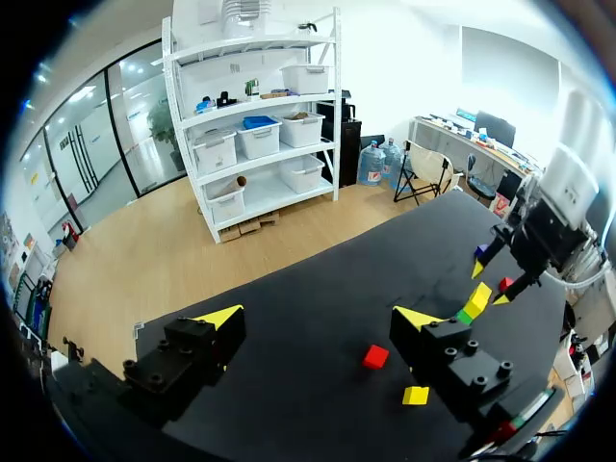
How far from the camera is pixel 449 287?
37.1 centimetres

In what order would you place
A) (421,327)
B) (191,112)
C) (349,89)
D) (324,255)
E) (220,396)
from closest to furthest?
1. (421,327)
2. (220,396)
3. (324,255)
4. (191,112)
5. (349,89)

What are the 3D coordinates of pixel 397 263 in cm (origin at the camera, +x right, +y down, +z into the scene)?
(18.0, 6.3, 42.9)

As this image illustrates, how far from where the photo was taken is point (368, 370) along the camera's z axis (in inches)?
10.53

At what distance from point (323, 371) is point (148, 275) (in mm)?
1660

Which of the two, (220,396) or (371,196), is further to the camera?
(371,196)

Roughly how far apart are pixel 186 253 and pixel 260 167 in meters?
1.027

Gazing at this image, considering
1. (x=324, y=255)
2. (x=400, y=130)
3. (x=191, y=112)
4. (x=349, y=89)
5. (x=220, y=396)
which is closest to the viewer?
(x=220, y=396)

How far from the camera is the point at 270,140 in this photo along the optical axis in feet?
4.056

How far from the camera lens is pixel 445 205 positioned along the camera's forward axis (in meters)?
0.601

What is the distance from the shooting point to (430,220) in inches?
21.14

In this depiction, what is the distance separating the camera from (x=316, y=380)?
0.846ft

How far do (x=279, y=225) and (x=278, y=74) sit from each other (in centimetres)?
130.5

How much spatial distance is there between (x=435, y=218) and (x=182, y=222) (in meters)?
2.020

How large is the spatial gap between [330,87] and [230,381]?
209.7 centimetres

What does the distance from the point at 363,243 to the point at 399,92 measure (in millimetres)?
2422

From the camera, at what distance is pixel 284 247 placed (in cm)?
145.2

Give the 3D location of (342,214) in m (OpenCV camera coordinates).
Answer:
(0.215, -0.180, 1.715)

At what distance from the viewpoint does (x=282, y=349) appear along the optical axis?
0.972ft

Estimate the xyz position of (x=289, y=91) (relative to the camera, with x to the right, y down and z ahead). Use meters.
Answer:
(-0.188, -0.974, 1.116)

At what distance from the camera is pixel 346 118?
1.636 meters

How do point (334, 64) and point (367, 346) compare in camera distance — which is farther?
point (334, 64)

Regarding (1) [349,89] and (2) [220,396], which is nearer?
(2) [220,396]
